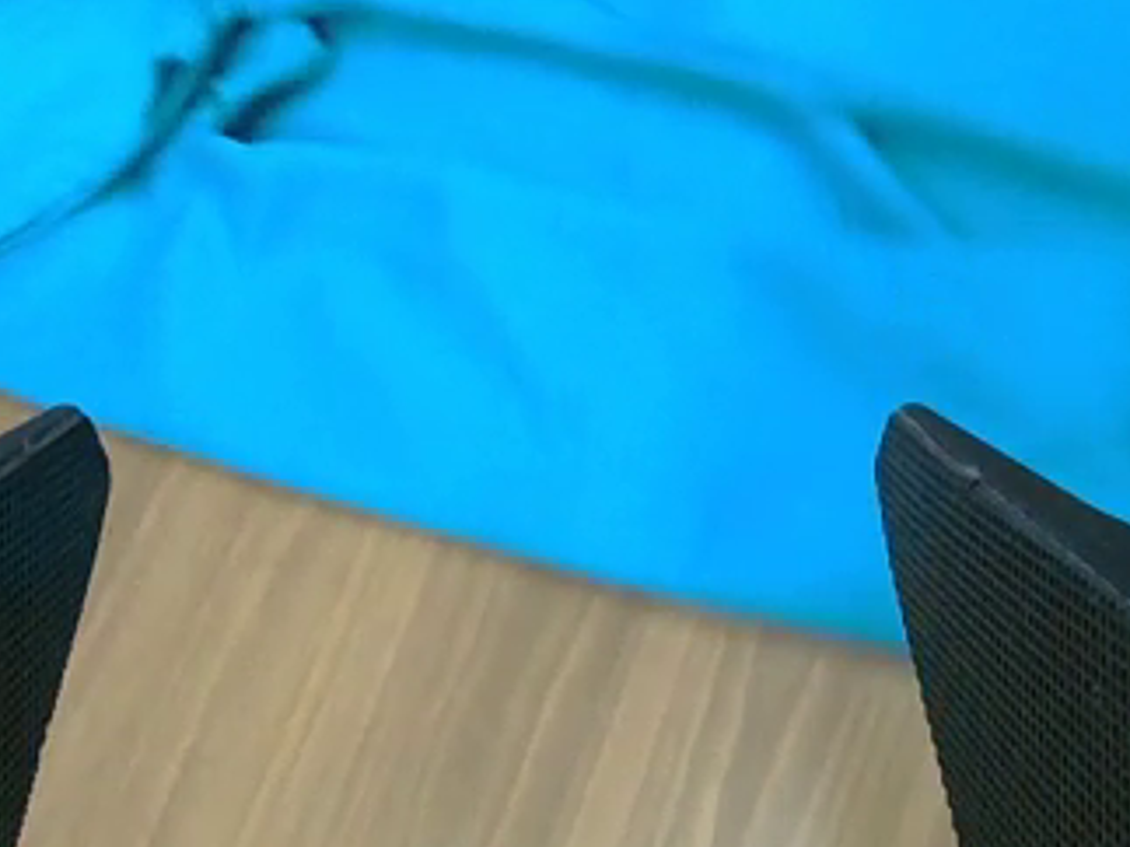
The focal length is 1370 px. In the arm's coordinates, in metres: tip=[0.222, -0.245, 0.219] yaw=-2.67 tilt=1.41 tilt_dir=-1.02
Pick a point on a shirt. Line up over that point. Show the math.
Shirt: pixel (711, 250)
Going straight down, the gripper lands at: (867, 747)
Gap right in the picture ≈ -0.025 m
Gap up in the picture ≈ 0.129 m
Picture right, in the arm's axes = (cos(yaw), sin(yaw)) = (cos(-2.67), sin(-2.67)) = (-0.891, -0.454)
Picture up, in the arm's axes = (-sin(yaw), cos(yaw)) = (0.454, -0.891)
Move = gap right * picture right + gap up * picture up = -0.025 * (-0.891, -0.454) + 0.129 * (0.454, -0.891) = (0.081, -0.104) m
Target = tip + move = (0.222, -0.245) + (0.081, -0.104) = (0.303, -0.349) m
Distance to move = sqrt(0.081^2 + (-0.104)^2) = 0.132 m
Lined up before the move (within 0.02 m)? 0.132 >= 0.02, so no
